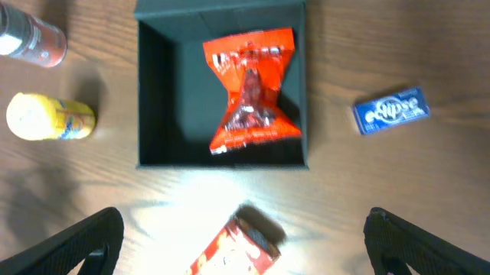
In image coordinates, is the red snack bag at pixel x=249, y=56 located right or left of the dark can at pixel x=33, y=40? right
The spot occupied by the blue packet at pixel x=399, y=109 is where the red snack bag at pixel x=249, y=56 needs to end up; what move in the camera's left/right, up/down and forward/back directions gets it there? right 7.1 inches, down 2.6 inches and back 0.3 inches
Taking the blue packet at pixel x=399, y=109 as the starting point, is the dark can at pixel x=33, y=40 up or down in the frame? up
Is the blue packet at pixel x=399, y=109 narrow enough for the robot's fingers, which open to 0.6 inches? no
